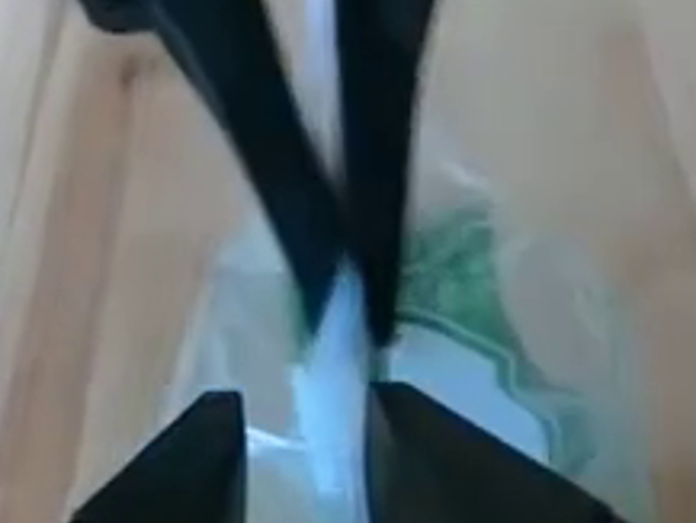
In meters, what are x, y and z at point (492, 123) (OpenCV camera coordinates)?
(0.046, -0.045, 0.349)

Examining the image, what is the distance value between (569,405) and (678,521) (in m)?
0.039

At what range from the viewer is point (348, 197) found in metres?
0.157

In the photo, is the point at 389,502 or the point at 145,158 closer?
the point at 389,502

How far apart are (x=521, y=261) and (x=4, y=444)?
0.553 ft

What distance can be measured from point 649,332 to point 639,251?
2.6cm

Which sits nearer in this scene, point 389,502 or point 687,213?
point 389,502

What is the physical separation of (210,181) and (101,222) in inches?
1.65

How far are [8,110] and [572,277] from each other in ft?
0.779

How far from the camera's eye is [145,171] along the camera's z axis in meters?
0.374

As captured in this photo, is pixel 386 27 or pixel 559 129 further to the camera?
pixel 559 129

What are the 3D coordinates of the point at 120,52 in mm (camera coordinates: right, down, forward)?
(-94, -86, 421)

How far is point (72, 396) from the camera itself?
0.323 metres

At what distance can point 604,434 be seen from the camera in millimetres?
280

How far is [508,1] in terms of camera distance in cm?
38.1

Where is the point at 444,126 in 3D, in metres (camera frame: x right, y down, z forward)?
(0.031, -0.045, 0.353)

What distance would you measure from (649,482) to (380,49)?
0.523 ft

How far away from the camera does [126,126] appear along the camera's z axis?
391 mm

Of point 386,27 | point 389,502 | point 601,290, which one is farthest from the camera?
point 601,290

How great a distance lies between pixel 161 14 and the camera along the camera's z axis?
5.99 inches

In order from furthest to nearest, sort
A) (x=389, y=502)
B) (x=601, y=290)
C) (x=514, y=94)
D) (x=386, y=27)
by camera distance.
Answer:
(x=514, y=94) > (x=601, y=290) > (x=386, y=27) > (x=389, y=502)

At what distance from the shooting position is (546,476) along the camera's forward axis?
85mm

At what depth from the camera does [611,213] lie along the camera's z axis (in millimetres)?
319
